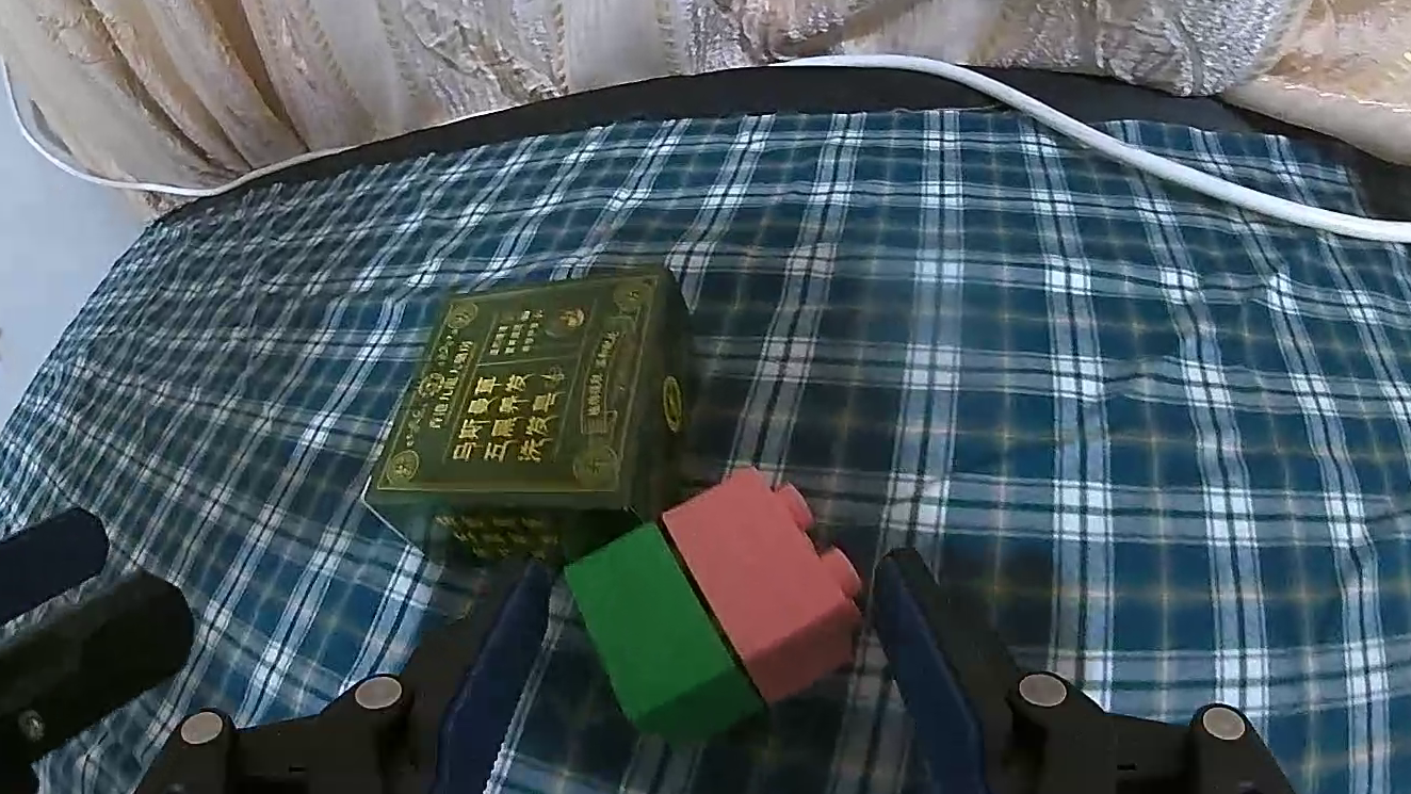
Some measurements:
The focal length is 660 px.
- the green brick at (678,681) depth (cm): 9.5
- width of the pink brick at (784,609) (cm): 1.9
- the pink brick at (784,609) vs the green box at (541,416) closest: pink brick
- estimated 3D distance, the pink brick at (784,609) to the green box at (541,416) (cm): 6.7
